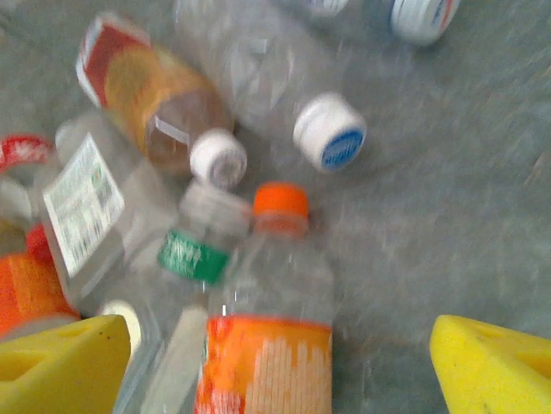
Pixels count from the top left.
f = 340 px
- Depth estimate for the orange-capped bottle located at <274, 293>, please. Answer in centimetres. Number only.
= 15
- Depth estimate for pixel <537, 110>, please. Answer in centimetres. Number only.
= 16
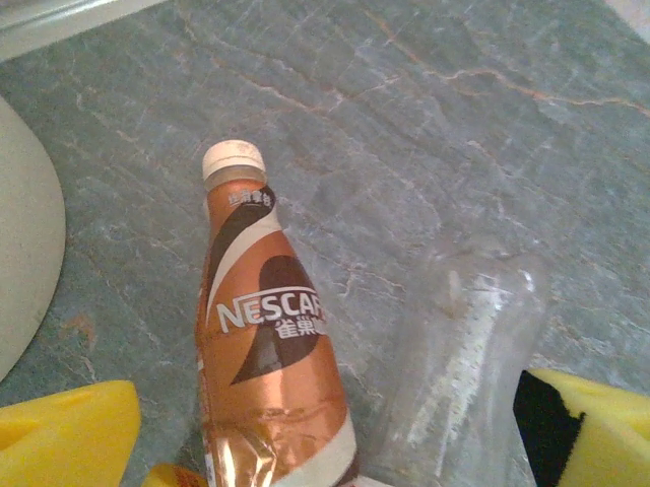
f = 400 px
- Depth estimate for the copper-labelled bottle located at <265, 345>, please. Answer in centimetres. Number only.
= 15
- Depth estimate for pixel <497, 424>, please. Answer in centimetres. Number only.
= 21
